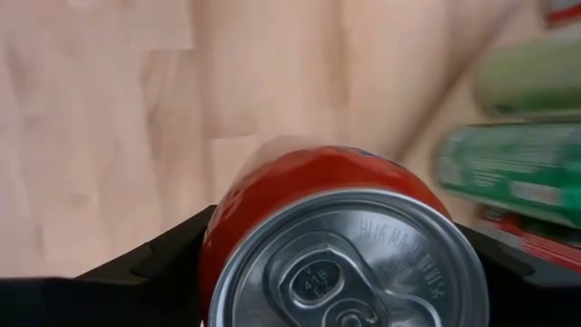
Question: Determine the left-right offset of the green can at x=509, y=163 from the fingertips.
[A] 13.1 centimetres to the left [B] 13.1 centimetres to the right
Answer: [B] 13.1 centimetres to the right

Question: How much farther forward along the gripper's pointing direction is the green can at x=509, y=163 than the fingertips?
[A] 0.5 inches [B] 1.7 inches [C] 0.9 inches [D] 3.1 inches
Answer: [D] 3.1 inches

